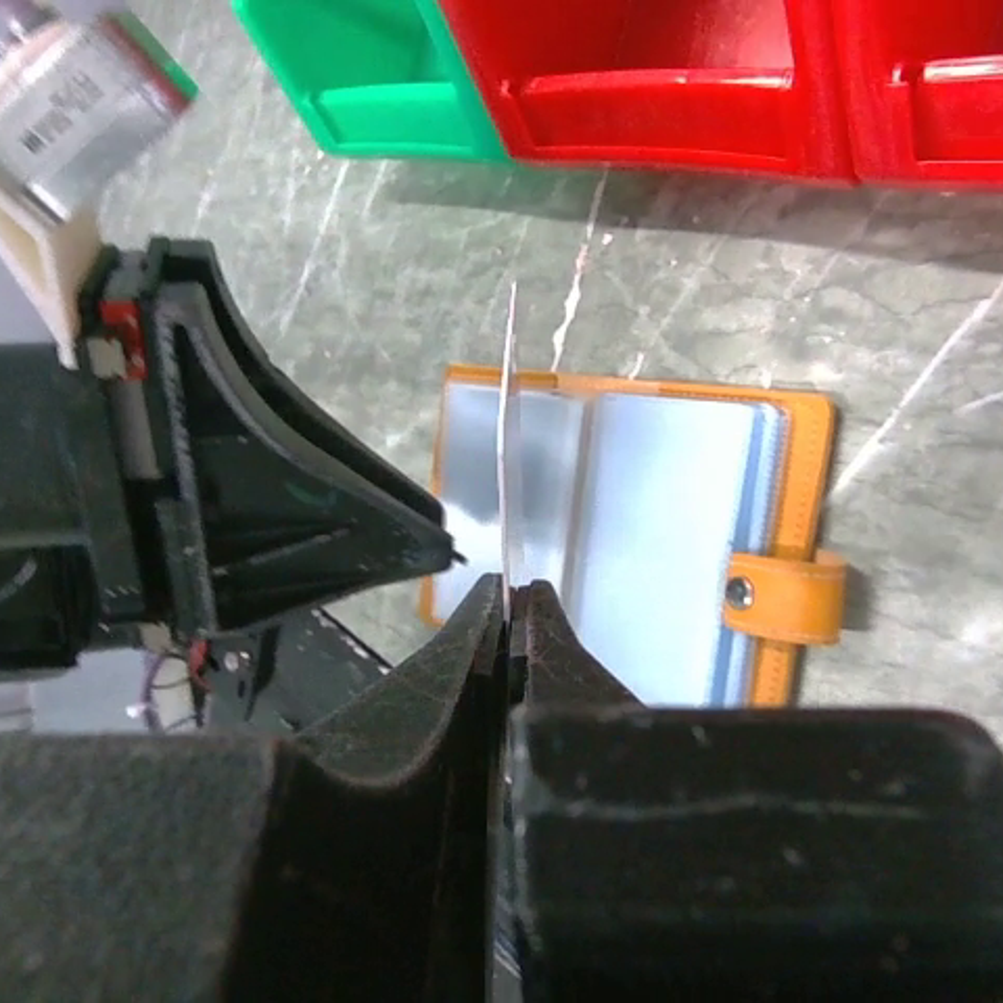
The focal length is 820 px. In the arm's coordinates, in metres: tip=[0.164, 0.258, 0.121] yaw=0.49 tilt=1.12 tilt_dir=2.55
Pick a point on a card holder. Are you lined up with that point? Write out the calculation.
Card holder: pixel (780, 600)
Going straight down, the gripper lands at: (784, 569)
Offset right in the picture ≈ -0.001 m
Offset up in the picture ≈ -0.008 m
Picture right, in the arm's axes = (cos(yaw), sin(yaw)) = (cos(0.49), sin(0.49)) = (0.882, 0.471)
Picture up, in the arm's axes = (-sin(yaw), cos(yaw)) = (-0.471, 0.882)
Move = offset right · picture right + offset up · picture up = -0.001 · (0.882, 0.471) + (-0.008) · (-0.471, 0.882) = (0.003, -0.008) m
Goal = tip + move = (0.164, 0.258) + (0.003, -0.008) = (0.167, 0.250) m
Distance to move = √(0.003² + (-0.008)²) = 0.009 m
Lined up (within 0.02 m)? 0.009 < 0.02, so yes
